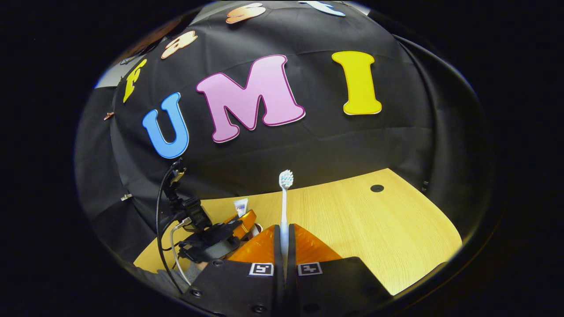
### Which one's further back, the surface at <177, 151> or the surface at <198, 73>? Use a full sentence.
Out of the surface at <177, 151> and the surface at <198, 73>, the one further from the camera is the surface at <177, 151>.

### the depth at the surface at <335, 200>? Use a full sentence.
The range from the camera to the surface at <335, 200> is 17.9in.

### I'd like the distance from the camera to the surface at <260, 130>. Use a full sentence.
The distance from the camera to the surface at <260, 130> is 19.0in.

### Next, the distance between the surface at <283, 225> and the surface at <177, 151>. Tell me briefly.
Straight-line distance, the surface at <283, 225> to the surface at <177, 151>: 24.9in.

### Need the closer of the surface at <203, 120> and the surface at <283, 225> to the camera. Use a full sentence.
Out of the surface at <203, 120> and the surface at <283, 225>, closest to the camera is the surface at <283, 225>.

